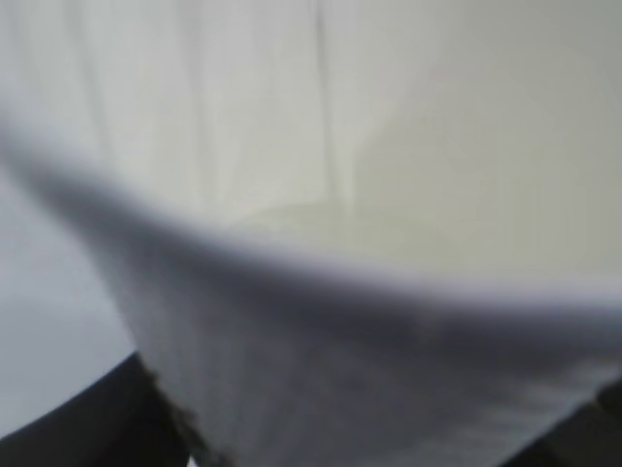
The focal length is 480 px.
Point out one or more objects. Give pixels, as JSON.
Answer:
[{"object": "blurred cup", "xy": [390, 147]}]

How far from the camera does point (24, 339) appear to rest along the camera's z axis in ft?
1.077

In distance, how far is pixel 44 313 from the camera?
34.6 cm

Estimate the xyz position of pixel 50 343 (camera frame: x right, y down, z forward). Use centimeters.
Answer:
(-18.0, 8.4, 32.9)

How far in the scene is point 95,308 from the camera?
36.0 cm

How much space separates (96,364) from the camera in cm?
32.6

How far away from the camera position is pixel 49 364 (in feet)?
1.041

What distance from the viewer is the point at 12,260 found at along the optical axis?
37.8cm

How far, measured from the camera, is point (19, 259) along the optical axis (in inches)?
14.98

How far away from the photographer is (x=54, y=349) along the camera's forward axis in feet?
1.071
